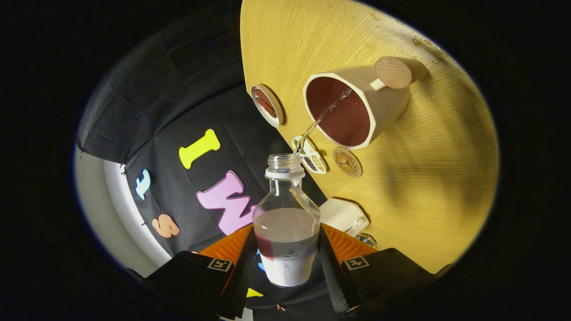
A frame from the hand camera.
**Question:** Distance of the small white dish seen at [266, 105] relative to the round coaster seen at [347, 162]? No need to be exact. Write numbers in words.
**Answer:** Forty-two centimetres.

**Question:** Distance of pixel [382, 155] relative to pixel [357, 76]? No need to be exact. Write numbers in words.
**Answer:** Nineteen centimetres.

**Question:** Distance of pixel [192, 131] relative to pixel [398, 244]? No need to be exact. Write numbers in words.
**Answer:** One hundred twenty-one centimetres.

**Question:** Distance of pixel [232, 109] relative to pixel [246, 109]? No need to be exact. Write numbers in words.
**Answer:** Ten centimetres.

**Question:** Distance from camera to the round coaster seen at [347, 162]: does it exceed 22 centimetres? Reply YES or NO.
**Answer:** YES.

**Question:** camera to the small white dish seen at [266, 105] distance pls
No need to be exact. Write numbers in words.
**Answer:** Fifty-five centimetres.

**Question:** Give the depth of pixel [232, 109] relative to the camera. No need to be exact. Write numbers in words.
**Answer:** Eighty centimetres.

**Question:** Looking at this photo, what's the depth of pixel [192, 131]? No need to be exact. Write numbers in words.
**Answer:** Seventy-six centimetres.

